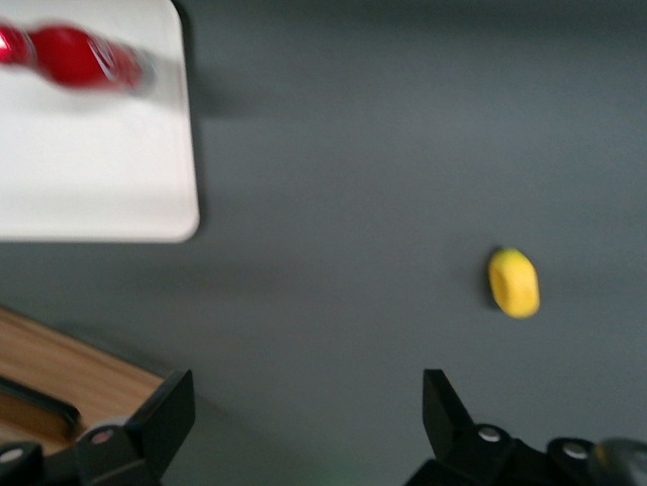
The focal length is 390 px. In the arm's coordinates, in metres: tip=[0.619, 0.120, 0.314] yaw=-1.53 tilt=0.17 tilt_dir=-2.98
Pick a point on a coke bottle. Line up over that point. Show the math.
Coke bottle: pixel (75, 58)
Spot straight below the gripper: (314, 207)
Error right in the image ~ -0.176 m
Error up in the image ~ 0.149 m
Image right, in the arm's axes = (cos(yaw), sin(yaw)) = (cos(-1.53), sin(-1.53)) = (0.041, -0.999)
Image up, in the arm's axes = (-sin(yaw), cos(yaw)) = (0.999, 0.041)
Move = error right * image right + error up * image up = -0.176 * (0.041, -0.999) + 0.149 * (0.999, 0.041) = (0.142, 0.182) m
Target = tip + move = (0.619, 0.120) + (0.142, 0.182) = (0.761, 0.302) m
Distance to move = sqrt(0.142**2 + 0.182**2) = 0.231 m
Lined up before the move (within 0.02 m)? 0.231 >= 0.02, so no
